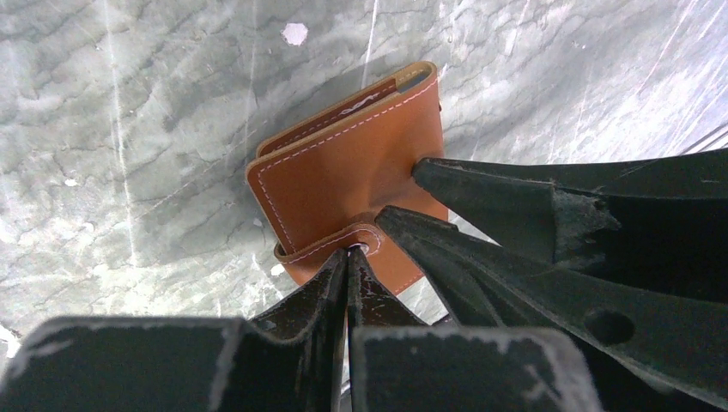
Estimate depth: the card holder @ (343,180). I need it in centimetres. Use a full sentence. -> The card holder @ (343,180) is at a depth of 13.2cm.
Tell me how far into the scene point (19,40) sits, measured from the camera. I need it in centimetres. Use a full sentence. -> Point (19,40) appears at a camera distance of 8.1cm.
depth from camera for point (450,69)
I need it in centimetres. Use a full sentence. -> The distance between the lens and point (450,69) is 15.1cm.
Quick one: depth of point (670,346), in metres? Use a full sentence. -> From the lens, point (670,346) is about 0.071m away.
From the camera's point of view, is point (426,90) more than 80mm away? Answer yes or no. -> yes
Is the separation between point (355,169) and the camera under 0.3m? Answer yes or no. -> yes
